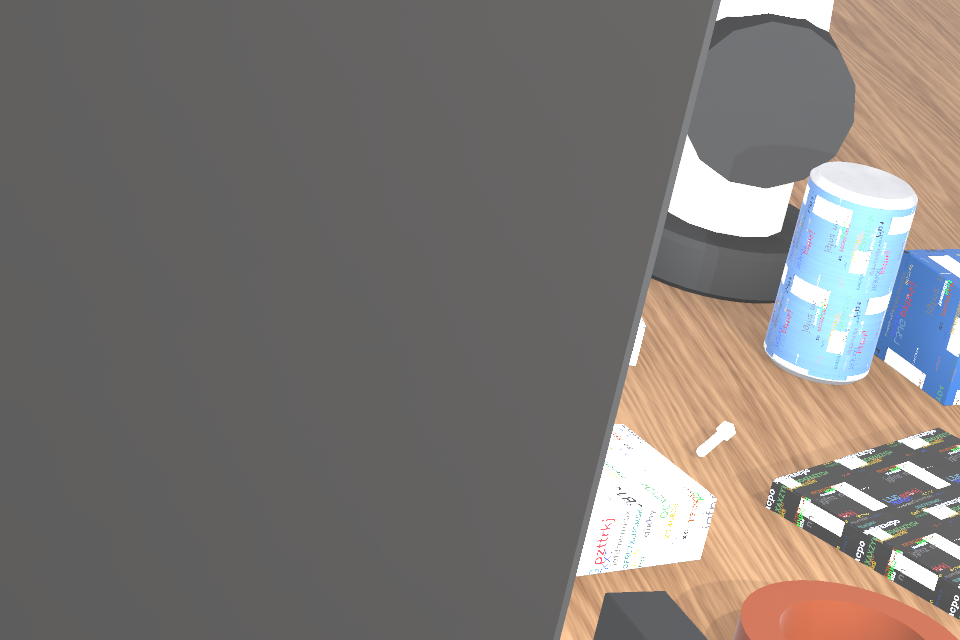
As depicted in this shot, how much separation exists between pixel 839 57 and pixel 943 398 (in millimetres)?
221

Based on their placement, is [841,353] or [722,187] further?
[722,187]

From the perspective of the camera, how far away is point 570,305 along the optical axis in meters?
0.83

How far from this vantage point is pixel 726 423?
4.957ft

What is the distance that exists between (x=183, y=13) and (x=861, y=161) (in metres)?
1.25

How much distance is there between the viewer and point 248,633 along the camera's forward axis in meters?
0.92

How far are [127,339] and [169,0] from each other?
0.389 feet

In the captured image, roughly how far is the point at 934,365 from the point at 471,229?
84.2 centimetres

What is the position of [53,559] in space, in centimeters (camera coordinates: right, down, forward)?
(-15.0, 8.4, 94.1)

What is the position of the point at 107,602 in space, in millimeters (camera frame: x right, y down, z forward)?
(-130, 99, 937)

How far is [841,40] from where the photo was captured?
235.7cm

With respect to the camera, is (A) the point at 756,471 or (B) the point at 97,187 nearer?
(B) the point at 97,187

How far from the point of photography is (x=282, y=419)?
88.7 centimetres

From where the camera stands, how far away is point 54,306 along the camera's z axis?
911mm

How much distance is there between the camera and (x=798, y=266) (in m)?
1.60

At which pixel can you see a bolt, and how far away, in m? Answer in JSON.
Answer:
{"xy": [716, 438], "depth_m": 1.494}

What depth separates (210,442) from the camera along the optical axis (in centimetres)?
90.1
